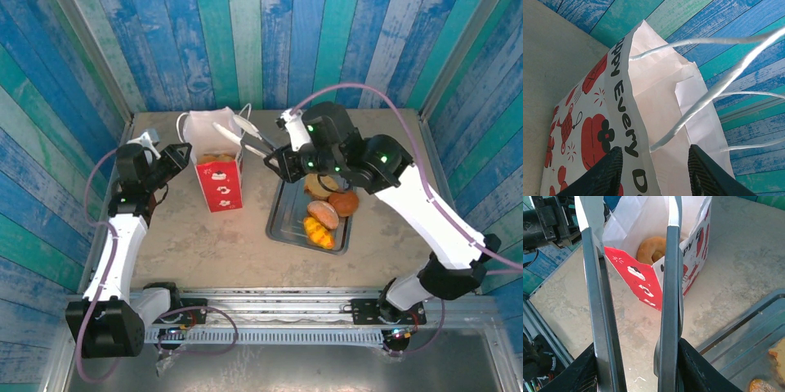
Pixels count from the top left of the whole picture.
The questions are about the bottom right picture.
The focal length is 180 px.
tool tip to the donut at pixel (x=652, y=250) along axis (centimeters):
35.5
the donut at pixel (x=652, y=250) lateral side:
right
